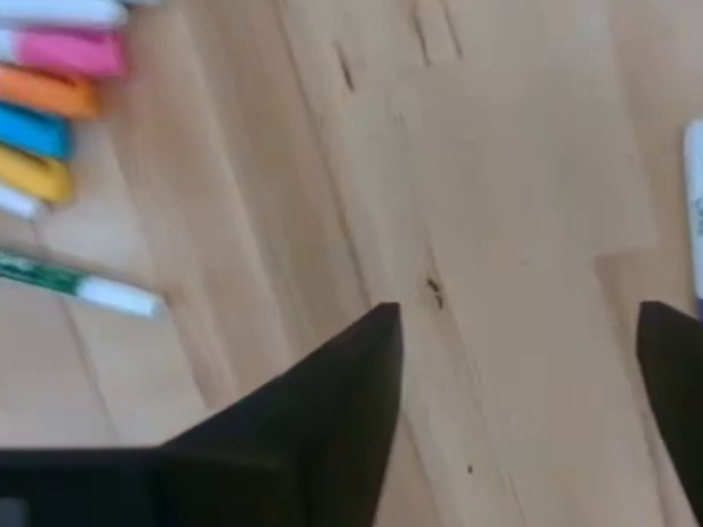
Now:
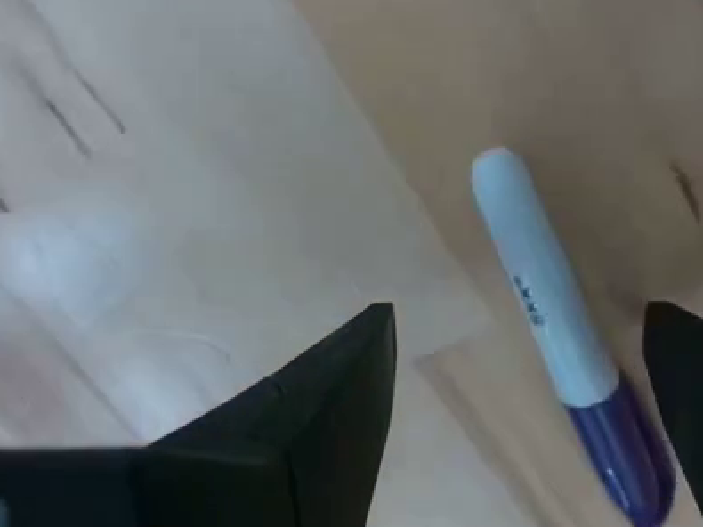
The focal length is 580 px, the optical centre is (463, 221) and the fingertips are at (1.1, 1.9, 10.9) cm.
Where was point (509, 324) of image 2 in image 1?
[671, 243]
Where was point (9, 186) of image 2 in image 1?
[363, 76]
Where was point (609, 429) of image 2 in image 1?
out of view
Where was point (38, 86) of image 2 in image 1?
[414, 7]
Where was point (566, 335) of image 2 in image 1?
out of view
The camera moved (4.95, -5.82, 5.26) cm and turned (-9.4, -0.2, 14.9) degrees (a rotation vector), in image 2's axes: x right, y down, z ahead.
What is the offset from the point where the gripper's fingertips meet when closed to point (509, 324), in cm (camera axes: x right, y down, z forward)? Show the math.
Same point in image 1: (671, 243)
Lens distortion: small
With the camera's turn undone = (671, 243) rotated by (9.4, 0.2, -14.9) degrees = (663, 93)
Parallax in y = 93 - 324 = -231 px
Pixels from centre = 93 - 221 = -128 px
Depth = (focal length * move down - pixels from centre * move ahead) / parallax = (580 * (-5.82) - (-128) * 5.26) / (-231) = (-3375.6 - (-673.28)) / (-231) = -2702.32 / (-231) = 11.7 cm
Right of the camera = (x - centre x) * depth / focal length = (509 - 463) * 11.7 / 580 = 0.9 cm
Down from the camera = (y - centre y) * depth / focal length = (324 - 221) * 11.7 / 580 = 2.1 cm
Offset = (right, down, depth) - fingertips = (0.9, 2.1, 11.7) - (1.1, 1.9, 10.9) = (-0.2, 0.2, 0.8) cm
Between the fingers? maybe
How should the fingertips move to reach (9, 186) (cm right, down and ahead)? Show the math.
Same point in image 1: (363, 76)
Lens distortion: small
With the camera's turn undone = (363, 76) rotated by (9.4, 0.2, -14.9) degrees = (311, 4)
Parallax in x = 311 - 9 = 302 px
Pixels from centre = 311 - 463 = -152 px
Depth = (focal length * move right - pixels from centre * move ahead) / parallax = (580 * 4.95 - (-152) * 5.26) / 302 = (2871 - (-799.52)) / 302 = 3670.52 / 302 = 12.2 cm
Right of the camera ~ -9.7 cm
Down from the camera ~ -0.8 cm
Offset = (right, down, depth) - fingertips = (-9.7, -0.8, 12.2) - (1.1, 1.9, 10.9) = (-10.8, -2.7, 1.3) cm
Between the fingers? no
